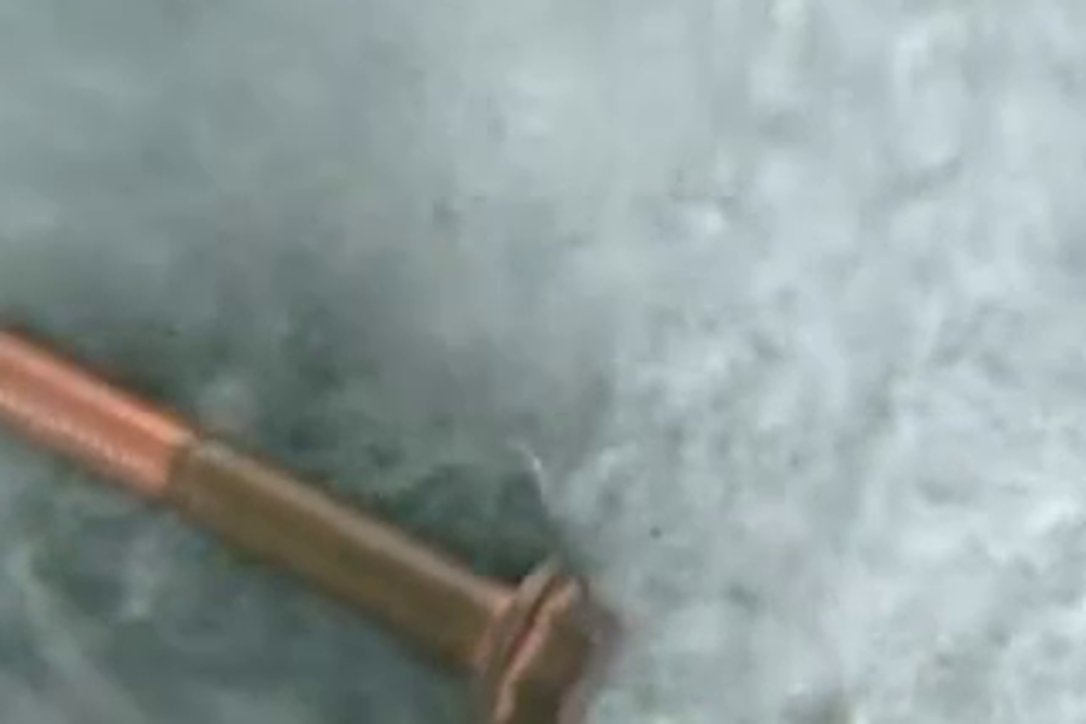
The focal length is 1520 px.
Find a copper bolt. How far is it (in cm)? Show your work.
Pixel: (532, 641)
Edge pixels: (30, 339), (591, 686)
Size in the image = √((591 - 30)² + (686 - 339)²) = 660 px
True size ≈ 6.9 cm
Distance from the camera = focal length · true size / size in the image = 1520 · 6.9 / 660 = 15.9 cm
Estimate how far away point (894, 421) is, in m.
0.155
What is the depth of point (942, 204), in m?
0.156
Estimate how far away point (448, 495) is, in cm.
15.8
